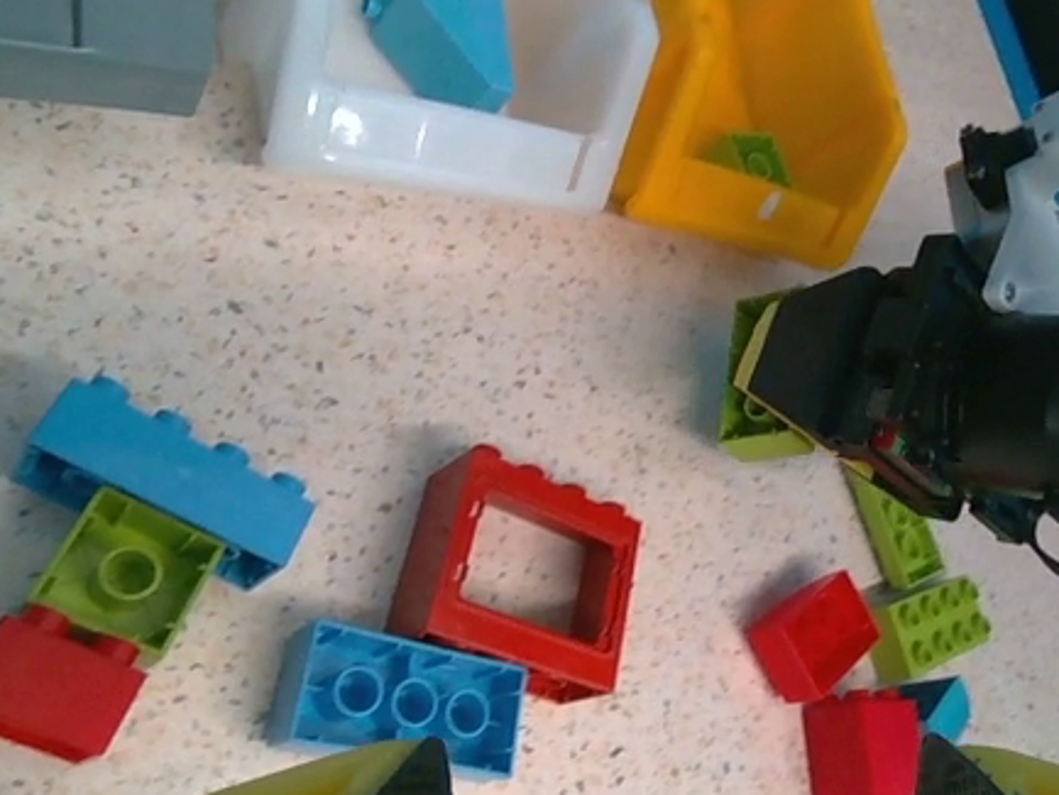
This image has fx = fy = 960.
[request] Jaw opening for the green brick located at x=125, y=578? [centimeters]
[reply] About 3.1cm.
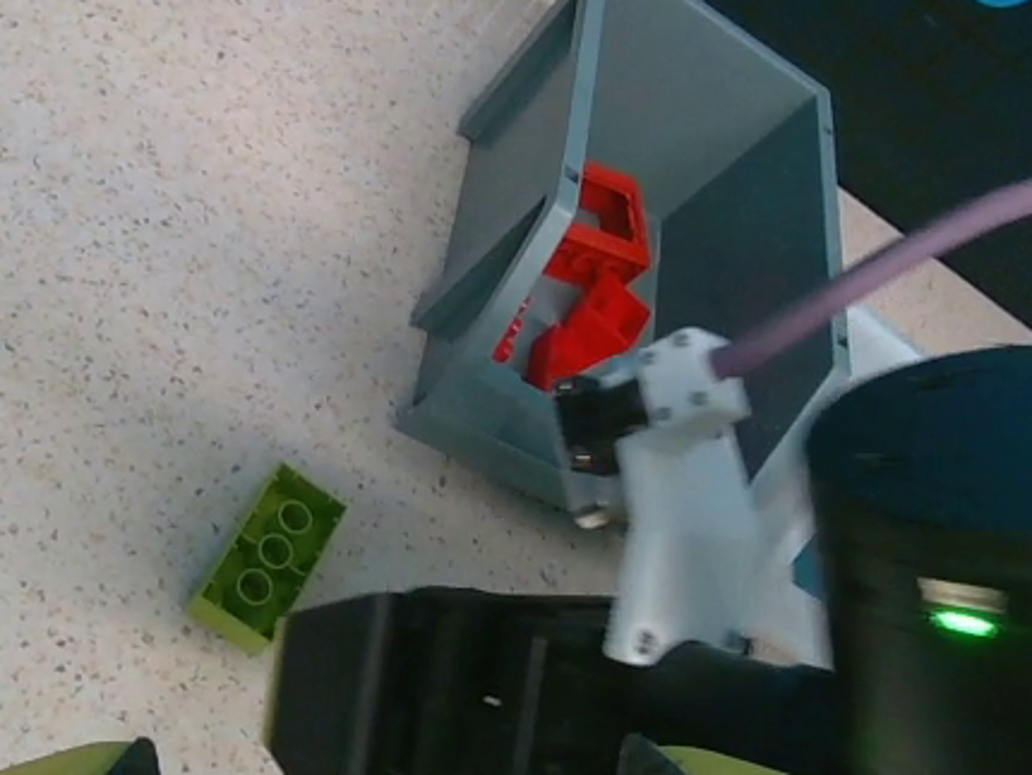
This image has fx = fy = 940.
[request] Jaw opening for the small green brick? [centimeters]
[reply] About 3.0cm.
